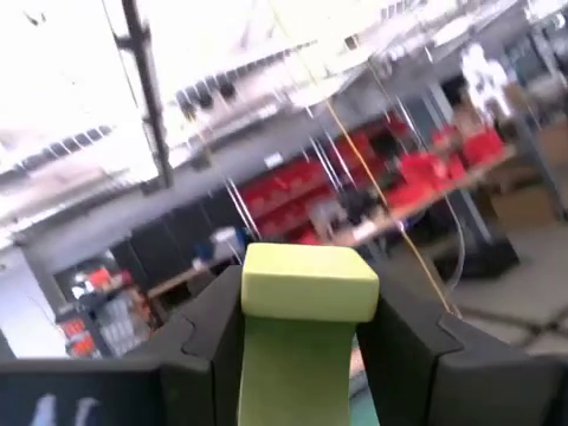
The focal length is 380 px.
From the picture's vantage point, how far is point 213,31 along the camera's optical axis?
11.165 ft

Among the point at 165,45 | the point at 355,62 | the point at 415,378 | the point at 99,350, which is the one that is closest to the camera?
the point at 415,378

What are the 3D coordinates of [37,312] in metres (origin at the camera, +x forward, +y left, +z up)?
(4.128, 2.810, -1.139)

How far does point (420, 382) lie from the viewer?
0.216 ft

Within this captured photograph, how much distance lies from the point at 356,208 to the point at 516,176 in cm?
156.0

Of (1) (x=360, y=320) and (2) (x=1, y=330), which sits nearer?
(1) (x=360, y=320)

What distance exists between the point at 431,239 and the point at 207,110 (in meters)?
2.663

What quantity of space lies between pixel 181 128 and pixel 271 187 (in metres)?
1.183

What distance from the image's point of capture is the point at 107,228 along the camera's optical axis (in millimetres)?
4192

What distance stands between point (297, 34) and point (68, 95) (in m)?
2.333

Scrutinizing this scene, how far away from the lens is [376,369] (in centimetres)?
8.4

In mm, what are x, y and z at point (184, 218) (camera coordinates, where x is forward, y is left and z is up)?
(4278, 1141, -61)

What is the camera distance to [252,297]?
0.079 metres

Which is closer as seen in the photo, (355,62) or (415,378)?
(415,378)

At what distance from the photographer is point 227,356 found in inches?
2.83

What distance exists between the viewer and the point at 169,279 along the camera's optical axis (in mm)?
4092

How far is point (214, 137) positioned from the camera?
4.268 m

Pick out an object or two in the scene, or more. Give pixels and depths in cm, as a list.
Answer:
- yellow-green block (308, 284): 7.8 cm
